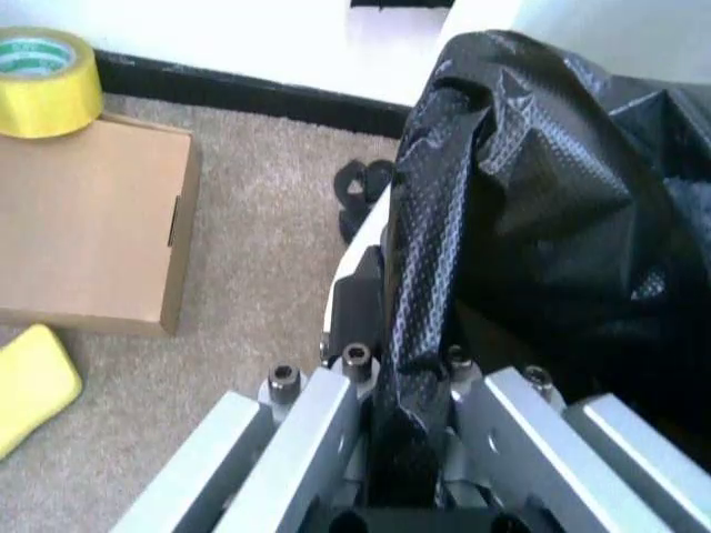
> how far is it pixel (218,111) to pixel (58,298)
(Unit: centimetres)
about 27.9 cm
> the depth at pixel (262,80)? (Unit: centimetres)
about 50.1 cm
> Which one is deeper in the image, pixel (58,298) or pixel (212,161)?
pixel (212,161)
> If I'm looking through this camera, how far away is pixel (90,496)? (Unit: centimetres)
about 35.7 cm
